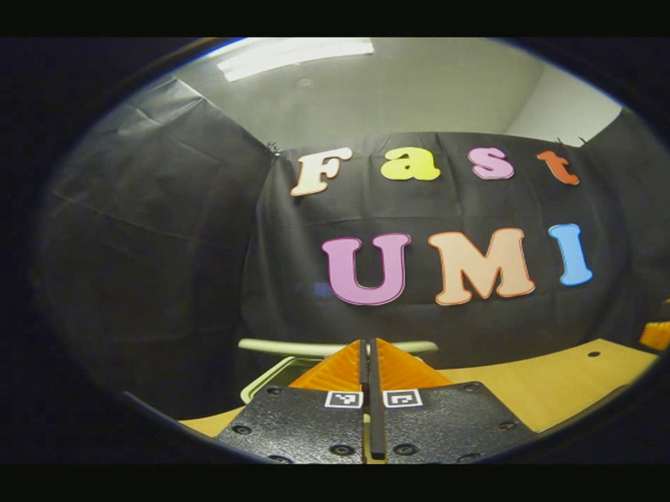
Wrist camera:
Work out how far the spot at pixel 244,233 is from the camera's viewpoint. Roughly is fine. About 0.88 m
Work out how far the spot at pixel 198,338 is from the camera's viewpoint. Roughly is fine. About 0.58 m
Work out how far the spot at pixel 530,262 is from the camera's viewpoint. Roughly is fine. About 0.51 m
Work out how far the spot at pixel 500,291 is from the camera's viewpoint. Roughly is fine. About 0.54 m
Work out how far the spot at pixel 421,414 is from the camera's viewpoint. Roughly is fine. About 0.05 m
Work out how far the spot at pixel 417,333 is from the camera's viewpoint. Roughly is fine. About 0.65 m
